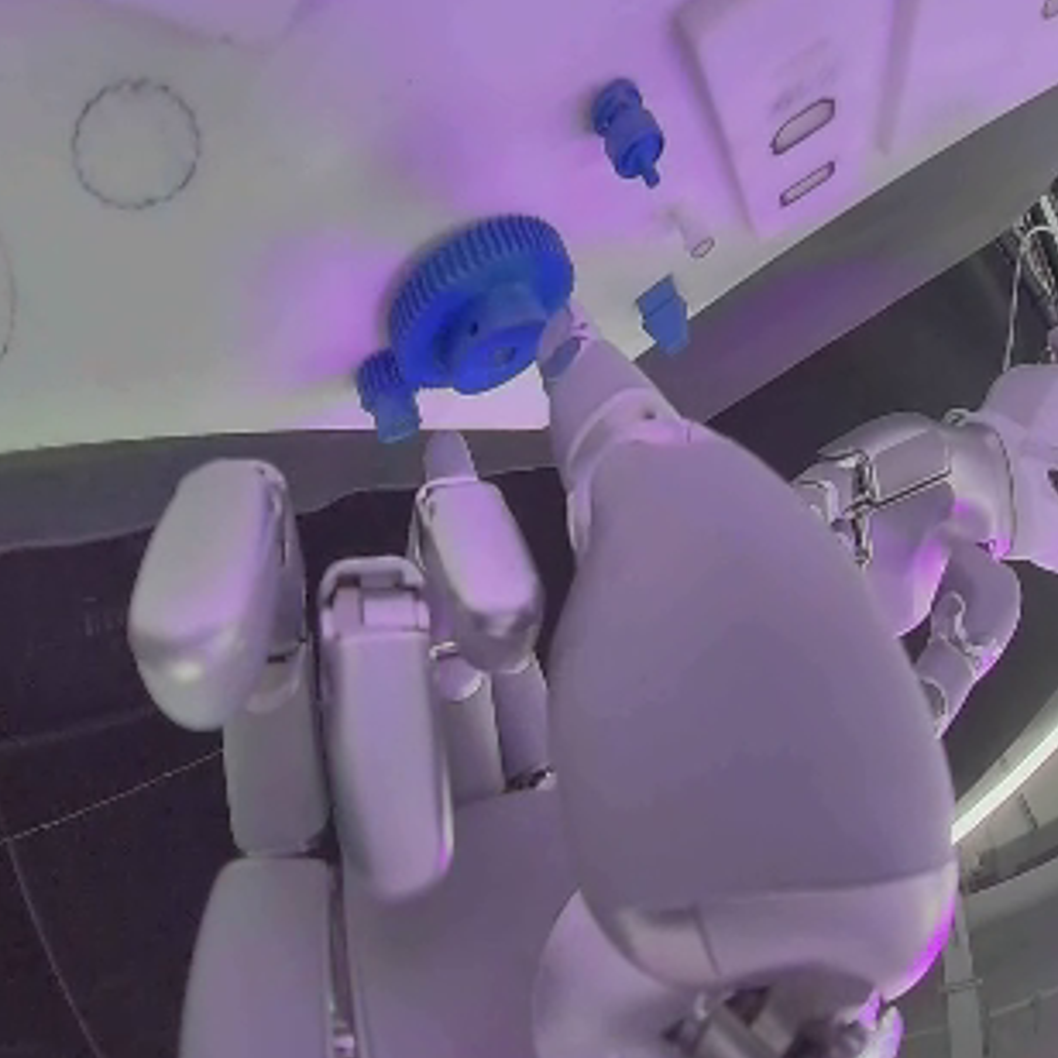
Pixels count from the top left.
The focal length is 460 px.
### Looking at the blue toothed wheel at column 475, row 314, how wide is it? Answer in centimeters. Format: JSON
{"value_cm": 5.7}

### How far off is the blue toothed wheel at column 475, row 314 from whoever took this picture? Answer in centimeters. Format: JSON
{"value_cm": 12.5}

